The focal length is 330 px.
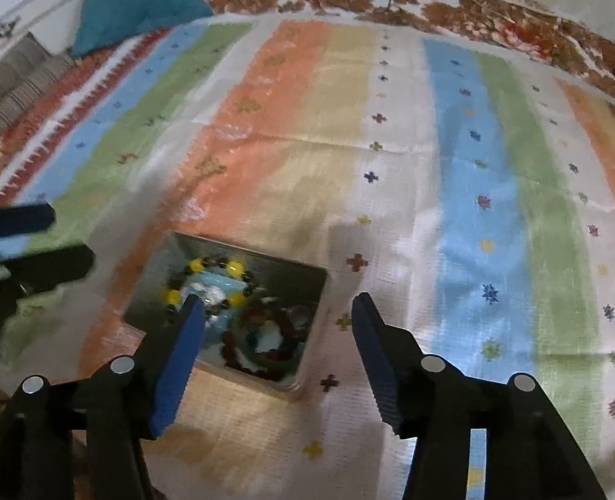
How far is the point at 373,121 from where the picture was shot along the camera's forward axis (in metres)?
0.412

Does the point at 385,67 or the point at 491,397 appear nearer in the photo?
the point at 491,397

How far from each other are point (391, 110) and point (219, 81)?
288 millimetres

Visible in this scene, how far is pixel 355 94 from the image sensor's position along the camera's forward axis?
1.459 feet

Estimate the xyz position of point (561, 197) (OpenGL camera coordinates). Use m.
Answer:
(0.352, 0.061, -0.340)

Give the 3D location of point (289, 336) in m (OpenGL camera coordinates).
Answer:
(-0.014, -0.073, -0.267)

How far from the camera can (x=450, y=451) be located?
5.4 cm

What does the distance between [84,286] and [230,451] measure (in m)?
0.225

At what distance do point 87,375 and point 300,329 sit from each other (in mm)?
207

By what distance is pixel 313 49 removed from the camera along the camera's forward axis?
520 mm

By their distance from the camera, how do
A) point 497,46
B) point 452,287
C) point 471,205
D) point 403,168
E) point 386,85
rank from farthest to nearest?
1. point 497,46
2. point 386,85
3. point 403,168
4. point 471,205
5. point 452,287

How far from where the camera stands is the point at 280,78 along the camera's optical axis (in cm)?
47.4

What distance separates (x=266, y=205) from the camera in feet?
1.129

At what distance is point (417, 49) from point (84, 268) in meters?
0.657

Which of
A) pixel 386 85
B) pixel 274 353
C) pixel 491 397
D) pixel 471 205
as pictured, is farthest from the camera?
pixel 386 85

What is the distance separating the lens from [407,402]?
0.075 meters

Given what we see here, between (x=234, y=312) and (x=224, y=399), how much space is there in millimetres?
77

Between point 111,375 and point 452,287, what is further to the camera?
point 452,287

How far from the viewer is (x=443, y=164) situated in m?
0.367

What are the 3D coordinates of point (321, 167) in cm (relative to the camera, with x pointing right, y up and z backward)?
(1.7, 9.6, -37.2)

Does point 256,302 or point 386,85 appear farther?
point 386,85

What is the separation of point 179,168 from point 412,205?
279 mm

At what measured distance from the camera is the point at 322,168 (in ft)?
1.219
